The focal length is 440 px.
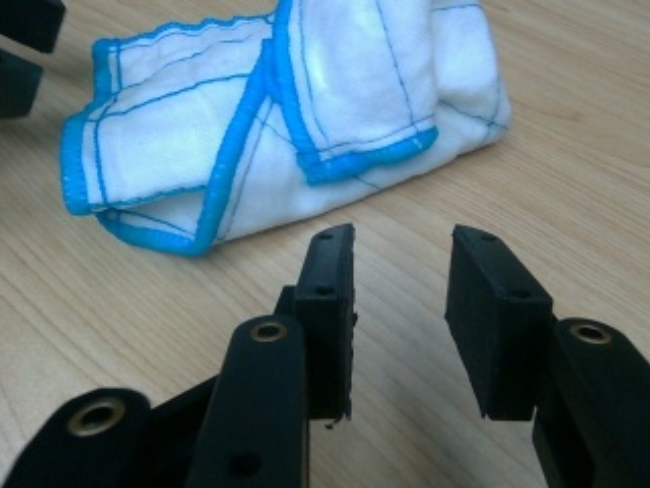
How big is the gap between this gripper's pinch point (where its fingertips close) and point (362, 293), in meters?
0.040

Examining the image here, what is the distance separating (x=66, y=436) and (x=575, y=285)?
15.2 cm

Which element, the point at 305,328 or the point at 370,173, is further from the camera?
the point at 370,173

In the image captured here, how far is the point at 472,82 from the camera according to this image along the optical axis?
159 mm

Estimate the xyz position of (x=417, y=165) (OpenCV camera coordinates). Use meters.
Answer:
(0.036, -0.030, 0.168)

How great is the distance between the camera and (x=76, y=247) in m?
0.163

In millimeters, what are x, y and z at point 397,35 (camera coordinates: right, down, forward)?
(25, -71, 149)

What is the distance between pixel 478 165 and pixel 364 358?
0.318 ft

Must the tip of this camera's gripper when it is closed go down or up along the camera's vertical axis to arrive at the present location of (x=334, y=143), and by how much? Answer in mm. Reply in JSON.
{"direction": "up", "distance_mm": 42}

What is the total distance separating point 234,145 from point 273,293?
2.03 inches

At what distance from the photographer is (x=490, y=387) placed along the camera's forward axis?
0.251 ft

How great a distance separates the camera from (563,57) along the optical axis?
0.224 meters

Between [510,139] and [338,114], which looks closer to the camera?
[338,114]

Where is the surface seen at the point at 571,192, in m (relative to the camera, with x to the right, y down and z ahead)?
(0.101, -0.021, 0.173)

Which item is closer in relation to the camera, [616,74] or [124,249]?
[124,249]

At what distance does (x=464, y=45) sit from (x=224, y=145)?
9.5 centimetres

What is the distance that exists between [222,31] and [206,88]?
0.248 feet

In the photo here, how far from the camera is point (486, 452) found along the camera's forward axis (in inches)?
4.77

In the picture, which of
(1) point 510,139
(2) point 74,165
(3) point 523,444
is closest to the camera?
(3) point 523,444

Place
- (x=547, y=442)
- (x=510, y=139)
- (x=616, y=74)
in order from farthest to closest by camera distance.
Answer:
(x=616, y=74) → (x=510, y=139) → (x=547, y=442)

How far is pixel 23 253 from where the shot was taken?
6.36 inches

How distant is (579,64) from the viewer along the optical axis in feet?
0.725

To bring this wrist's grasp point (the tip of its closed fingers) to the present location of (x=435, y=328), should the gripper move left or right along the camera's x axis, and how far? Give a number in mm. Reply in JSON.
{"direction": "right", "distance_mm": 19}

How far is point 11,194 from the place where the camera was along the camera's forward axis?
0.581 ft

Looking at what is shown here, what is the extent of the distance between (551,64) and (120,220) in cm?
21.7

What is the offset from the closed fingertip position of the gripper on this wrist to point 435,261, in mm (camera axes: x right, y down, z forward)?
(22, 0, 45)

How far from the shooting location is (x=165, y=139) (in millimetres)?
153
